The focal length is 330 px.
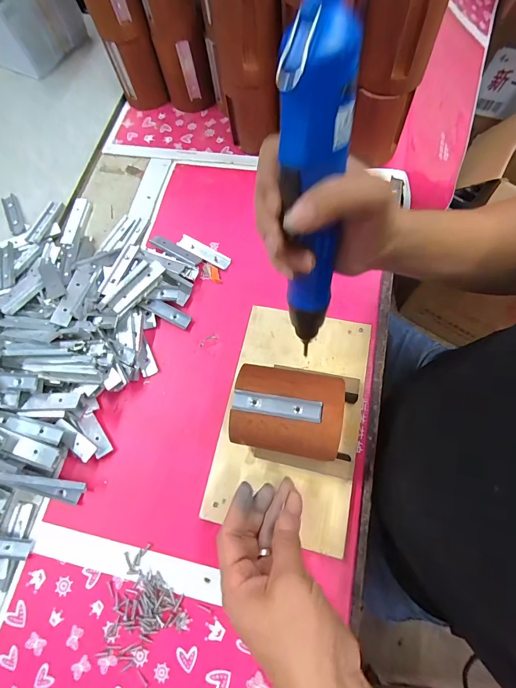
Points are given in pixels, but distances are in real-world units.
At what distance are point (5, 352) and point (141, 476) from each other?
20.3cm

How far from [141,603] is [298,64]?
16.97 inches

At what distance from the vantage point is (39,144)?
550 millimetres

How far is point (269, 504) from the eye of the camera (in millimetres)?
305

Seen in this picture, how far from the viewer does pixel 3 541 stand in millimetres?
339

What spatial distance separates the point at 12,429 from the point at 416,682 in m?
1.057

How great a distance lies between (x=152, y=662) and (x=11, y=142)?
732mm

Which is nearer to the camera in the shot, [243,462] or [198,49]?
[243,462]

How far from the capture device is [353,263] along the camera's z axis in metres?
0.268

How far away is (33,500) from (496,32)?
1.212 m

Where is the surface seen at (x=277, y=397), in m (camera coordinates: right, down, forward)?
(0.018, 0.048, 0.294)

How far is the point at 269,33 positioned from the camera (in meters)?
0.377

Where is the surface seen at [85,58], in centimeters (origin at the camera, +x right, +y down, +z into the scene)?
(-32.4, -53.7, 62.5)

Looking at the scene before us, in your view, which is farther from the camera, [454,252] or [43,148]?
[43,148]

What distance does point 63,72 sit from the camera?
0.610m

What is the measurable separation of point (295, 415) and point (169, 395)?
0.170 meters

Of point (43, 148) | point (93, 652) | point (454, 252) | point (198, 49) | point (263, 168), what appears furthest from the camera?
point (43, 148)

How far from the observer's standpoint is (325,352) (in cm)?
38.5

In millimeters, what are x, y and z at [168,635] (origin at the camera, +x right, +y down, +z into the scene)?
(-83, 271, 310)

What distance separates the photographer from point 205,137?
0.545 metres

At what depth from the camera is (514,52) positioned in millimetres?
774

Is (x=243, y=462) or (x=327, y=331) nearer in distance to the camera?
(x=243, y=462)

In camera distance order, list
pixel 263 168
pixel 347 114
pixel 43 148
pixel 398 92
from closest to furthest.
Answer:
pixel 347 114 → pixel 263 168 → pixel 398 92 → pixel 43 148
